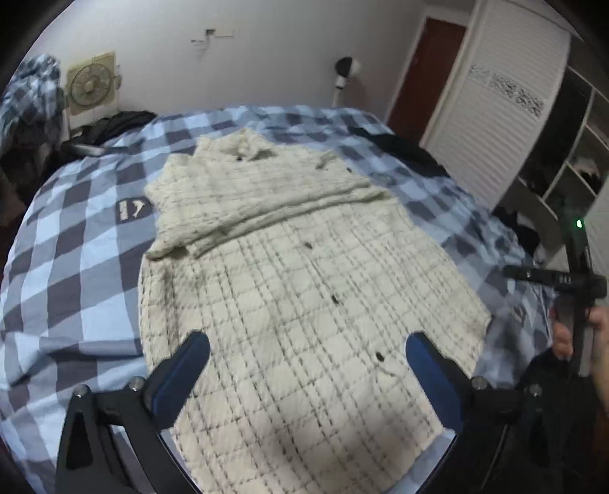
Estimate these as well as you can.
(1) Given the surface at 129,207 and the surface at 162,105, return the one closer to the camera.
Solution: Looks like the surface at 129,207.
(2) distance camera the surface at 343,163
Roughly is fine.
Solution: Around 570 mm.
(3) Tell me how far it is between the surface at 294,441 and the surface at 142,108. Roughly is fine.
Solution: Around 2046 mm, point to point.
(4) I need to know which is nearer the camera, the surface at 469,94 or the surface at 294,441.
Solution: The surface at 294,441 is closer.
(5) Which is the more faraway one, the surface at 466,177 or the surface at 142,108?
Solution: The surface at 466,177 is farther.
